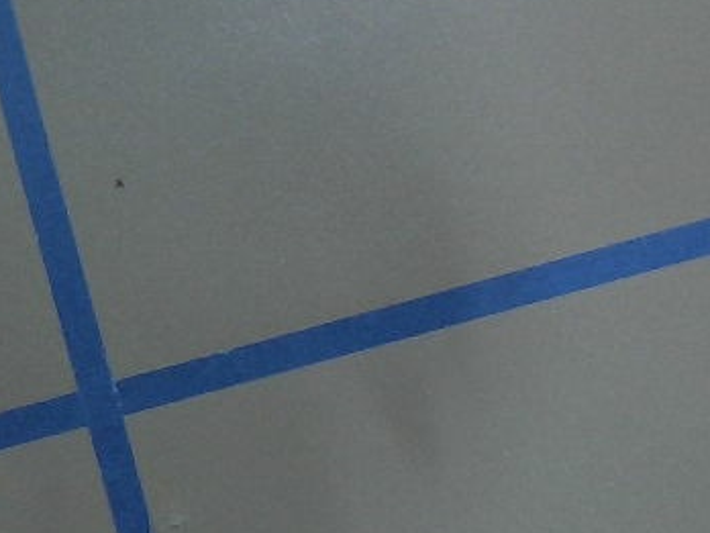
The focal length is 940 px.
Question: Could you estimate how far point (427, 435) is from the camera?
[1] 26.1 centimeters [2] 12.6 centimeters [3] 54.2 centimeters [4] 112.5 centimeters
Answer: 1

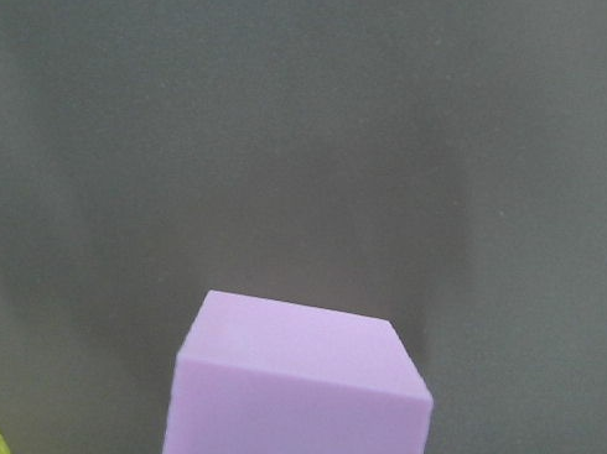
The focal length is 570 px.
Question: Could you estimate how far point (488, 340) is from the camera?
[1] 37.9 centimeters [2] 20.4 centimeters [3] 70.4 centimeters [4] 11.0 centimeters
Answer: 2

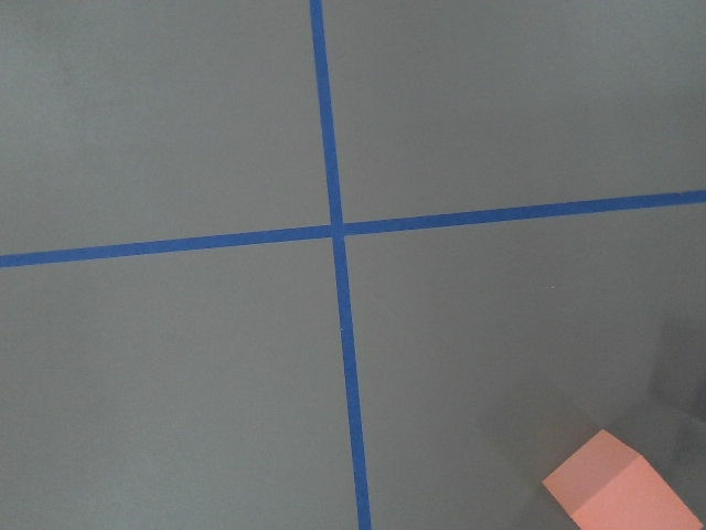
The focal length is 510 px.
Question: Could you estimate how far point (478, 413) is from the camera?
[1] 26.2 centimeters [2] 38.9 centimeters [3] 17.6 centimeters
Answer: 2

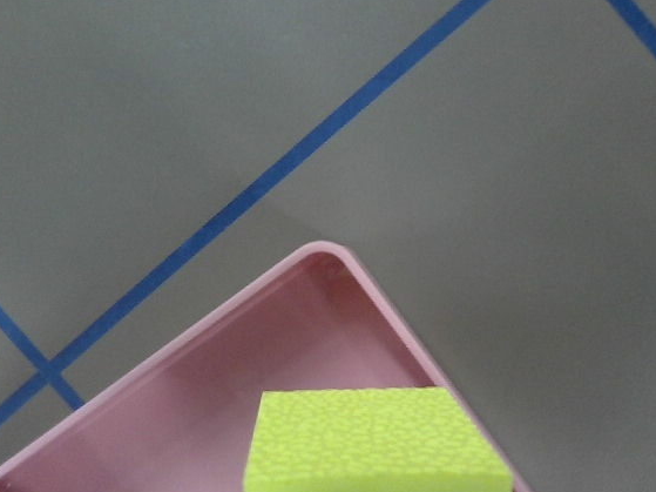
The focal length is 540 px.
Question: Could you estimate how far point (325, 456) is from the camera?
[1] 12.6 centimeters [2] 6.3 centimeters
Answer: 1

